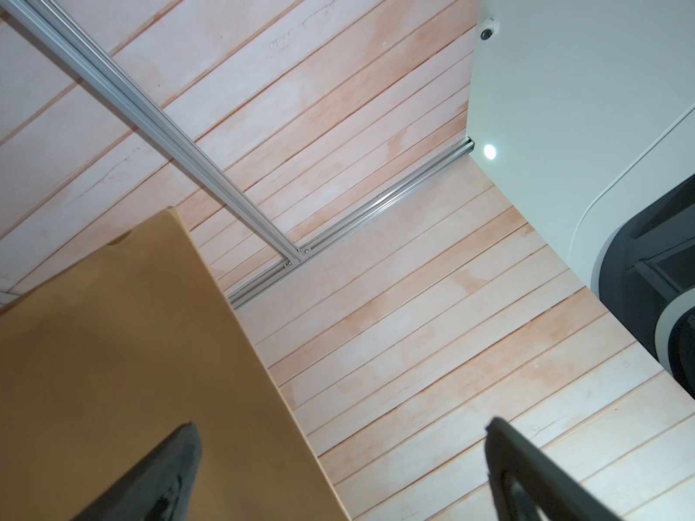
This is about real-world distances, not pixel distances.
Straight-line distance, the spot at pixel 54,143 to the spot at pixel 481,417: 86.6 centimeters.
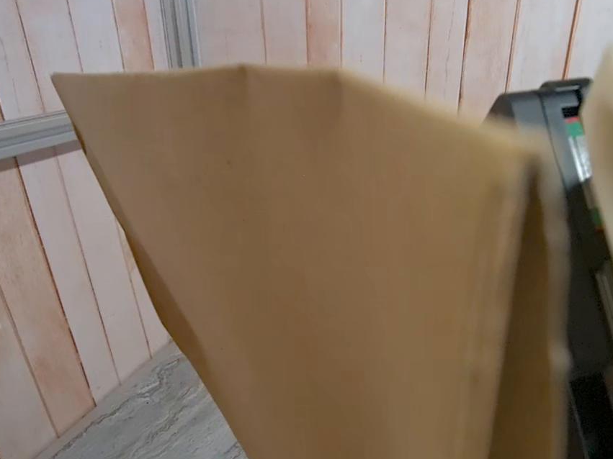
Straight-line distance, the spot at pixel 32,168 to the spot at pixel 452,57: 56.0 centimeters.
